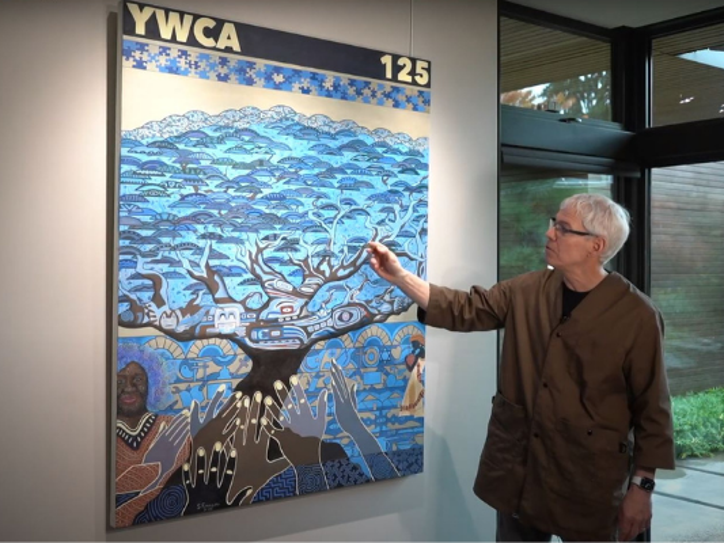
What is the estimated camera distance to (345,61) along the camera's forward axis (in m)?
2.74

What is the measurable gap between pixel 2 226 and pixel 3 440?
589 millimetres

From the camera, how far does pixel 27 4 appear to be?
2.22 metres

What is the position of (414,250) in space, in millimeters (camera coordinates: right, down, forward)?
(192, -76, 2899)

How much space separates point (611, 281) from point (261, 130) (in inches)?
46.9

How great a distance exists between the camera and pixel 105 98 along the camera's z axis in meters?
2.34

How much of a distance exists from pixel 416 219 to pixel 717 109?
158cm

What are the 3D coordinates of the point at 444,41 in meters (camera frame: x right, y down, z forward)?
(0.32, -0.88, 3.06)

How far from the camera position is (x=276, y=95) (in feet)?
8.46

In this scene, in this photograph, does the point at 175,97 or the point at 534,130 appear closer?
the point at 175,97

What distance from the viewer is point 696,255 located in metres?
3.68

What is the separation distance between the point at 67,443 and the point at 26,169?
2.57 feet

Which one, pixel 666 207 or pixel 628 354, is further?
pixel 666 207

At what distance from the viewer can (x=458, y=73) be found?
309 cm

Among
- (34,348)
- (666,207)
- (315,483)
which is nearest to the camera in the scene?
(34,348)

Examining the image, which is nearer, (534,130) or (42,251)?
(42,251)

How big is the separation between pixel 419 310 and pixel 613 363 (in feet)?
2.00

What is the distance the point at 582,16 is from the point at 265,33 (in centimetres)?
174

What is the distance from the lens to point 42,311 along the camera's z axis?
2246 mm

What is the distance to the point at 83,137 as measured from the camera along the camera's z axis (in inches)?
90.7

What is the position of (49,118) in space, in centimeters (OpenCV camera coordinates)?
(-88, -43, 225)

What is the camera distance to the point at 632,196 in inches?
150

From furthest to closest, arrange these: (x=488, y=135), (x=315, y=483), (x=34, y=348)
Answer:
(x=488, y=135) → (x=315, y=483) → (x=34, y=348)
